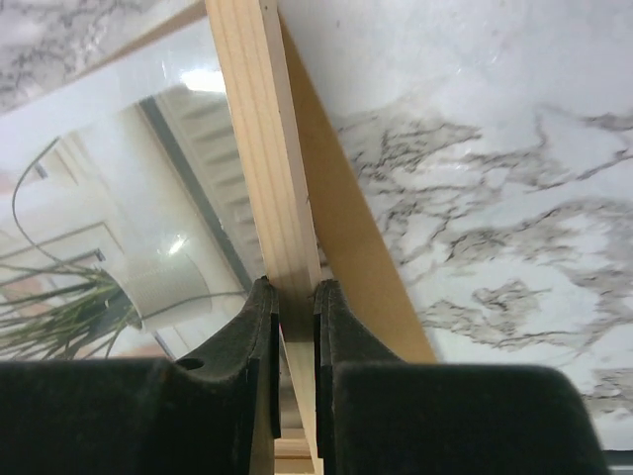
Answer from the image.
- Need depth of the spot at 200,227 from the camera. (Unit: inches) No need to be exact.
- Approximately 7 inches.
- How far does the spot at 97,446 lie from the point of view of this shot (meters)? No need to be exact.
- Approximately 0.03 meters.
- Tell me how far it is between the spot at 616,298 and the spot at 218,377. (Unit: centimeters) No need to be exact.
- Approximately 21 centimeters.
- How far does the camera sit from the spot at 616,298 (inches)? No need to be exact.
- Approximately 7 inches.
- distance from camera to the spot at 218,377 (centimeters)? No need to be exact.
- Approximately 6 centimeters.
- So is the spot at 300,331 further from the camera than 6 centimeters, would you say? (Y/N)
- Y.
